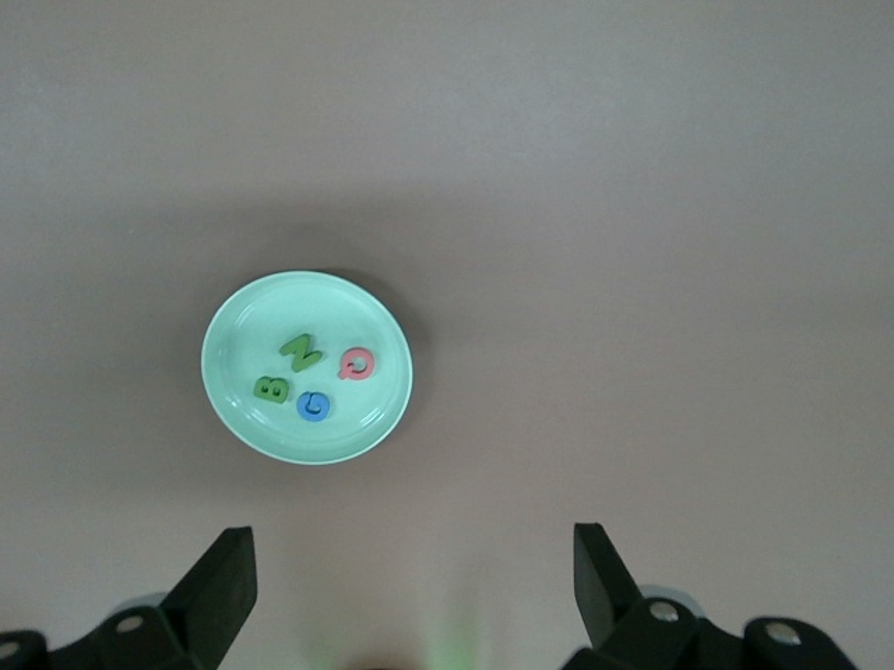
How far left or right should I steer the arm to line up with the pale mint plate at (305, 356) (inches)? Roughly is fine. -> 5 in left, roughly.
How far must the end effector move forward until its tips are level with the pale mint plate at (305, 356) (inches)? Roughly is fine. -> Something like 15 in.
